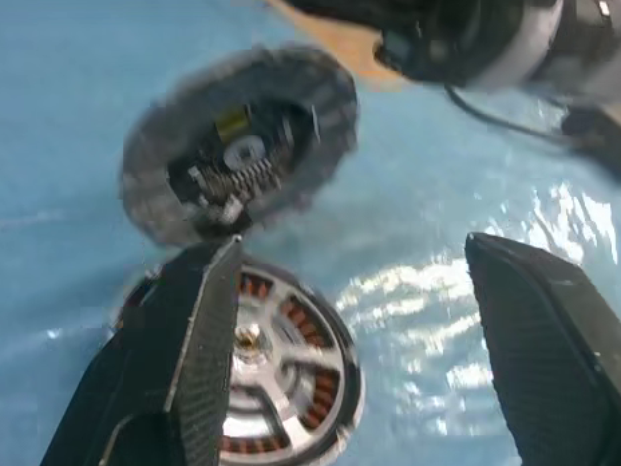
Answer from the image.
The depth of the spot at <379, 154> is 40.1cm.
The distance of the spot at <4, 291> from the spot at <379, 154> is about 27.8cm.
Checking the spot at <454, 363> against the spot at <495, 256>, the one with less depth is the spot at <495, 256>.
